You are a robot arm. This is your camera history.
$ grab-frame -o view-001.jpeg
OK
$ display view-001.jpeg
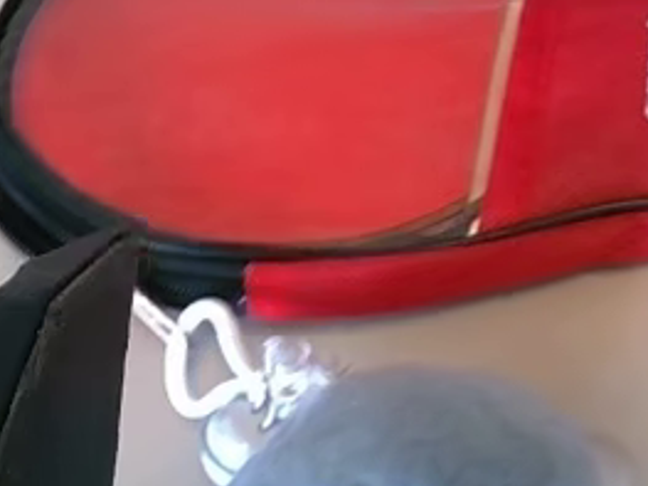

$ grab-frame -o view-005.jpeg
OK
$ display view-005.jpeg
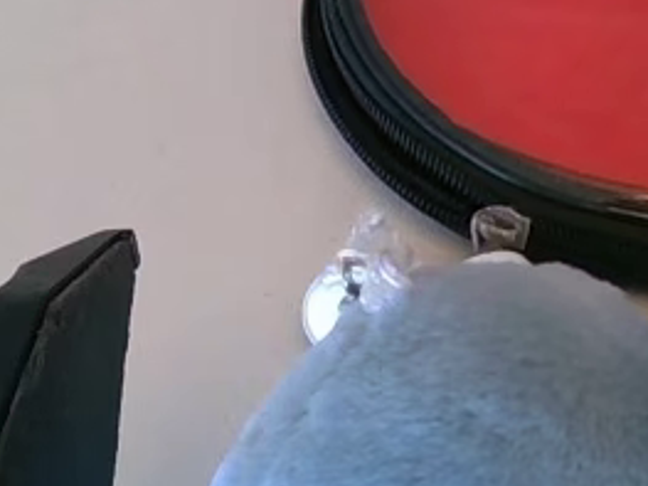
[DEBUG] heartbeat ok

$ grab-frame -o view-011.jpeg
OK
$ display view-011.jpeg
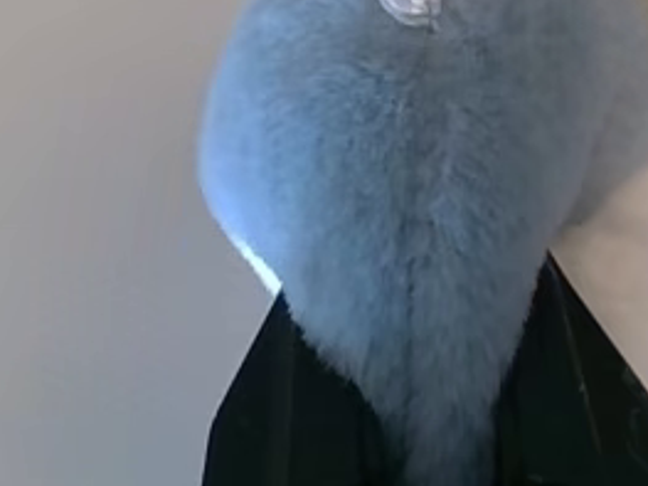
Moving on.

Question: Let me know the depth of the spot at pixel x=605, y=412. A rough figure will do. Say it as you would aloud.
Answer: nine centimetres

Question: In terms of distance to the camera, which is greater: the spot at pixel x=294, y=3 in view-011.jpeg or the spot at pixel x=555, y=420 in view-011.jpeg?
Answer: the spot at pixel x=294, y=3 in view-011.jpeg

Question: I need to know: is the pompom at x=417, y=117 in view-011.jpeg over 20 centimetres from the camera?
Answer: no

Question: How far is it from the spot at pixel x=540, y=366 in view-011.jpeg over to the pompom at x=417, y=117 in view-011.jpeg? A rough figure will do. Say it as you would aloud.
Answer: three centimetres

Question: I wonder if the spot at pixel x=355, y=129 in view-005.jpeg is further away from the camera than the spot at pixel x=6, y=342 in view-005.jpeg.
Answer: yes

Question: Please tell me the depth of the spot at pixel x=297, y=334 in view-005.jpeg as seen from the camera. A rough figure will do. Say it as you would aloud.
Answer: twenty-two centimetres

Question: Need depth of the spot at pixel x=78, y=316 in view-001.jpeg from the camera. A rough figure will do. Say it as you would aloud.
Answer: ten centimetres

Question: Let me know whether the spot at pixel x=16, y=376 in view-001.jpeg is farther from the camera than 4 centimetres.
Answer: yes

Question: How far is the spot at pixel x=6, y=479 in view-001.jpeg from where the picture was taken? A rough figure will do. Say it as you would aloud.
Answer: eight centimetres

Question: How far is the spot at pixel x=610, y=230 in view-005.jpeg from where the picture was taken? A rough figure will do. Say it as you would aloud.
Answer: twenty centimetres

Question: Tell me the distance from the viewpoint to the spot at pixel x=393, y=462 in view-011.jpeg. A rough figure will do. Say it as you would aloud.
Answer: nine centimetres

